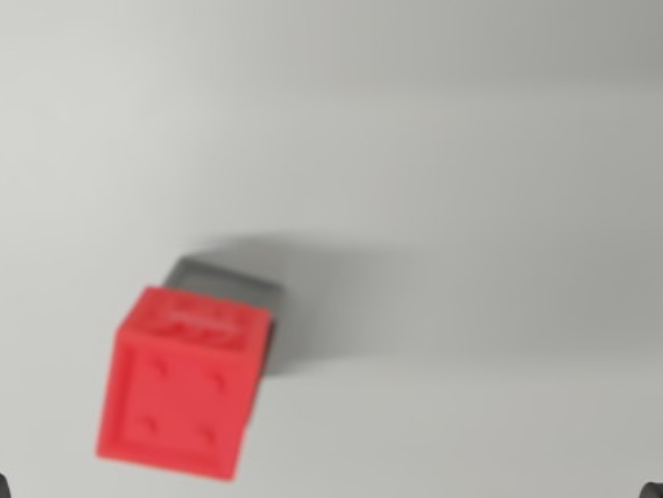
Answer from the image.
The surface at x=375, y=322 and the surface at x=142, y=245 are 0.123 meters apart.
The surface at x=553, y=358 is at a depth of 0.407 meters.
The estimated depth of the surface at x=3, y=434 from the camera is 0.417 meters.
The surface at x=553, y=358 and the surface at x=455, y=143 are 0.124 meters apart.
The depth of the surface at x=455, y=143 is 0.379 meters.
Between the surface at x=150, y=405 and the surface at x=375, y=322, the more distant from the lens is the surface at x=375, y=322.
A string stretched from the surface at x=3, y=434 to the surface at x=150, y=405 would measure 0.161 meters.
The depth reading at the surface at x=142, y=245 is 0.391 meters.
